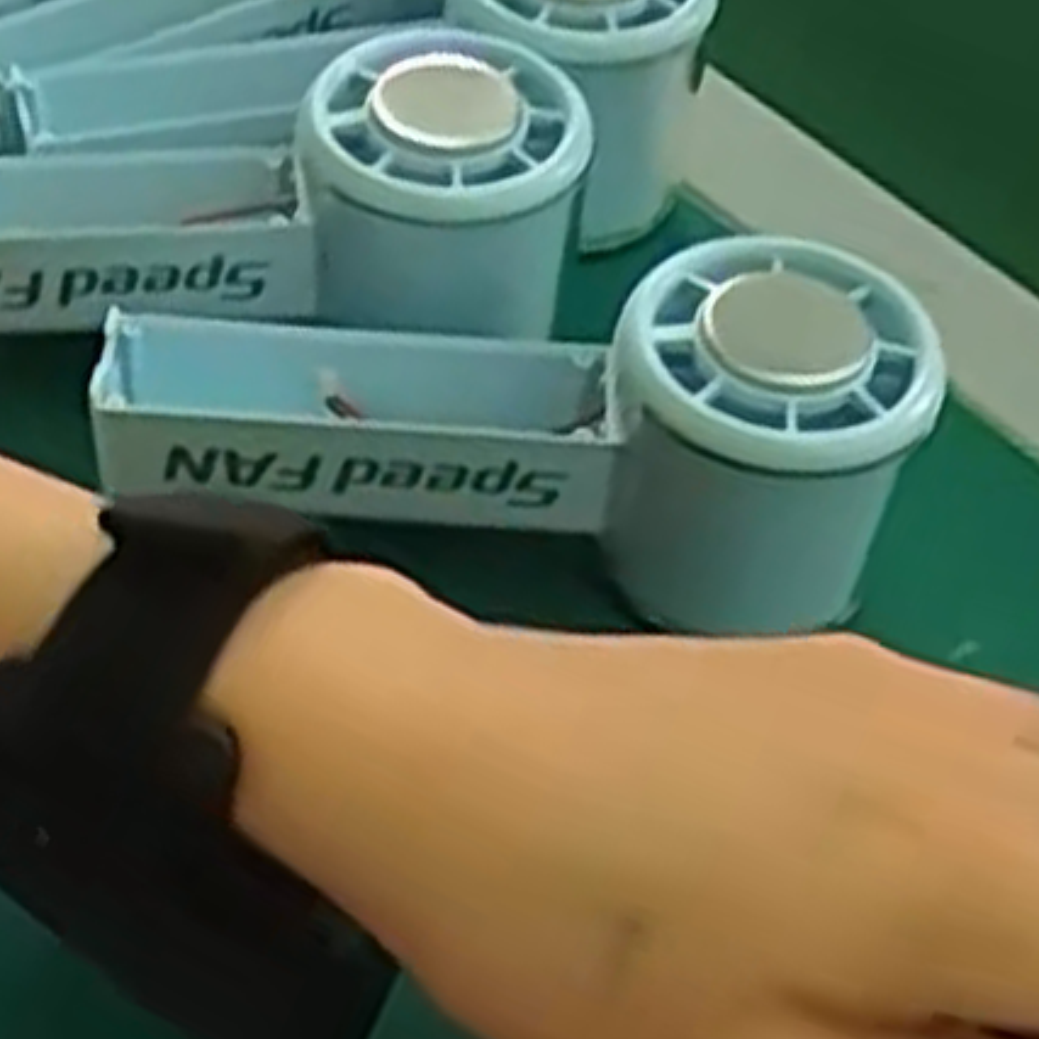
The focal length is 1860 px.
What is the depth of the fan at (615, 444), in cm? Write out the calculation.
Opposite edges: (89, 433), (930, 433)
True size ≈ 15.6 cm
Apparent size = 930 - 89 = 841 px
Depth = focal length · true size / apparent size = 1860 · 15.6 / 841 = 34.5 cm
